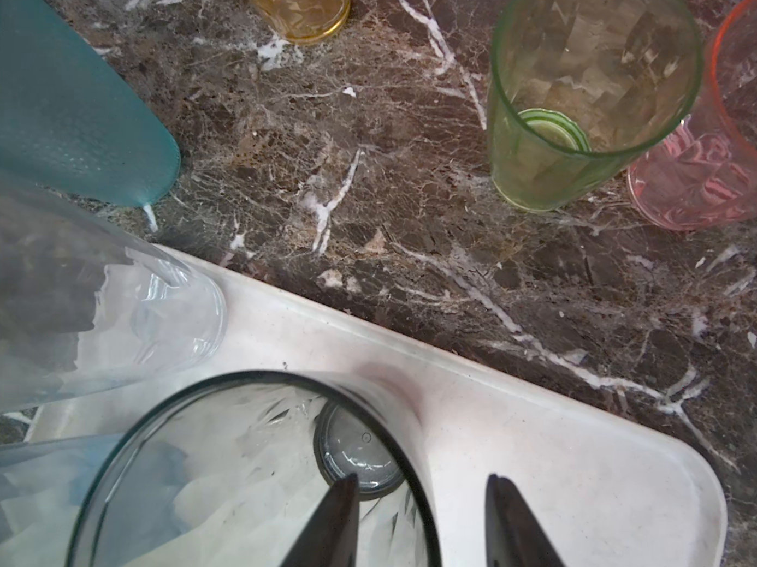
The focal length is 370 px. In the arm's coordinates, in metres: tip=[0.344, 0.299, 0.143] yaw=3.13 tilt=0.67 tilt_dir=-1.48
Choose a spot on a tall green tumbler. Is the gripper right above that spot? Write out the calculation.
Tall green tumbler: at (6, 86)
Where the gripper would land: (414, 498)
Gap right in the picture ~ -0.163 m
Gap up in the picture ~ 0.135 m
Picture right, in the arm's axes = (cos(yaw), sin(yaw)) = (cos(3.13), sin(3.13)) = (-1.000, 0.012)
Picture up, in the arm's axes = (-sin(yaw), cos(yaw)) = (-0.012, -1.000)
Move = gap right * picture right + gap up * picture up = -0.163 * (-1.000, 0.012) + 0.135 * (-0.012, -1.000) = (0.161, -0.137) m
Goal = tip + move = (0.344, 0.299) + (0.161, -0.137) = (0.505, 0.162) m
Distance to move = sqrt(0.161**2 + (-0.137)**2) = 0.211 m
Lined up (within 0.02 m)? 0.211 >= 0.02, so no
